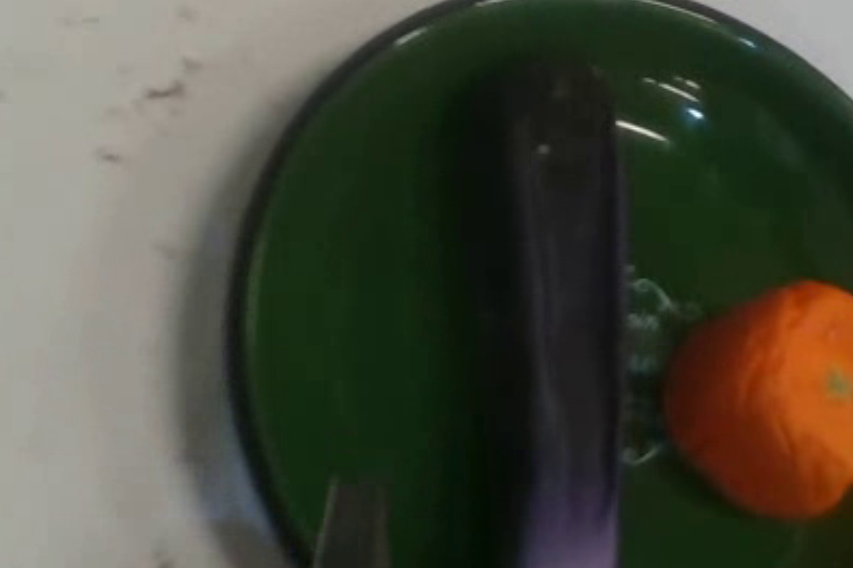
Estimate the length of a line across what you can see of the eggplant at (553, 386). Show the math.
Real size: about 3.0 cm
Edge pixels: (507, 387), (622, 385)
Size in pixels = sqrt((622 - 507)^2 + (387 - 385)^2) = 115 px
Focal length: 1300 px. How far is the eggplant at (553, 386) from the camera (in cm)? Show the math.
Depth = focal length * real size / size in pixels = 1300 * 3.0 / 115 = 33.9 cm
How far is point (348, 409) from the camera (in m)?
0.354
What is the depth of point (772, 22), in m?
0.456
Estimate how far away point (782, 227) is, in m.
0.414
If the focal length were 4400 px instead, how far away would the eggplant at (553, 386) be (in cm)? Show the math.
Depth = focal length * real size / size in pixels = 4400 * 3.0 / 115 = 114.8 cm
